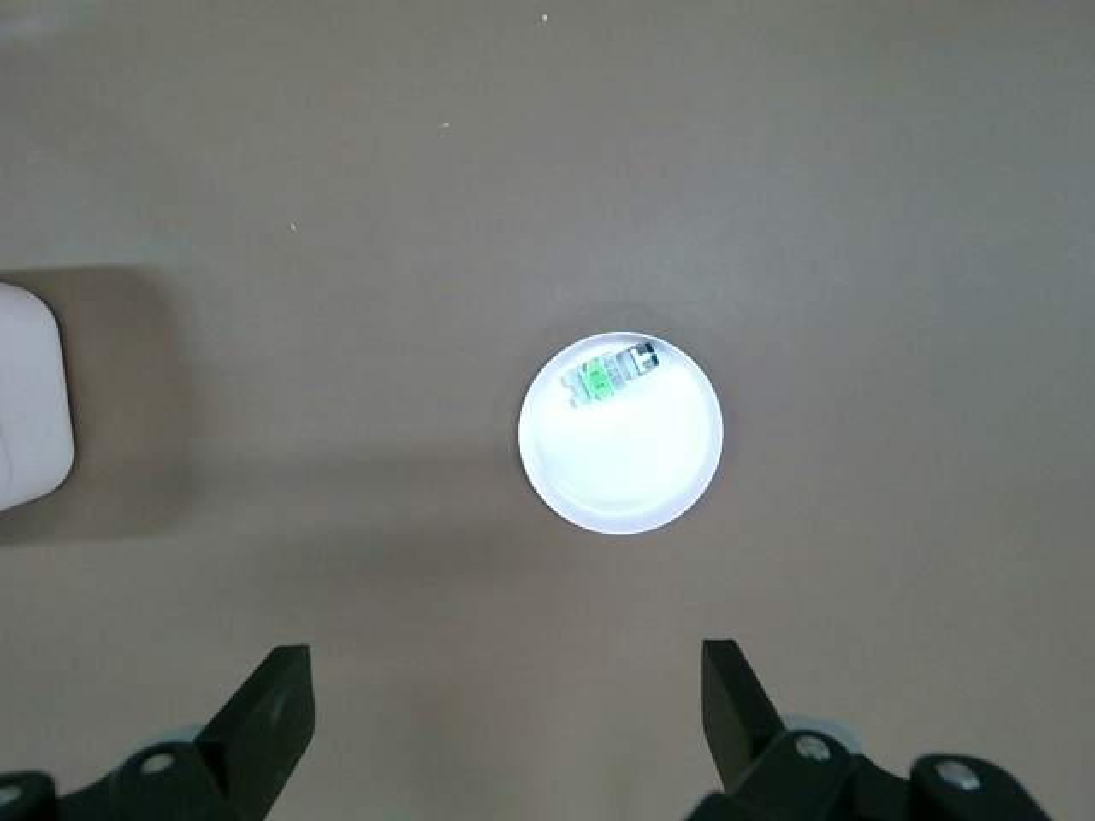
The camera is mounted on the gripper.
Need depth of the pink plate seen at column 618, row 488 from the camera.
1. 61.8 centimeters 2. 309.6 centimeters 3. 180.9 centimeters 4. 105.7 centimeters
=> 1. 61.8 centimeters
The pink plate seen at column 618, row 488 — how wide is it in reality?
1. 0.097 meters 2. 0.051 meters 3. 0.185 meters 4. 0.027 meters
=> 3. 0.185 meters
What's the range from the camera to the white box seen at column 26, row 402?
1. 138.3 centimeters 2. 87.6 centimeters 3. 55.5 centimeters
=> 3. 55.5 centimeters
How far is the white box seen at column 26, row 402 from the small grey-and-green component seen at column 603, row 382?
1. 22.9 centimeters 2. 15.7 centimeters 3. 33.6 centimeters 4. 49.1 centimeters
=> 4. 49.1 centimeters
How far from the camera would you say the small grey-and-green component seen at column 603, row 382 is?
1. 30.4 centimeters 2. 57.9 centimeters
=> 2. 57.9 centimeters
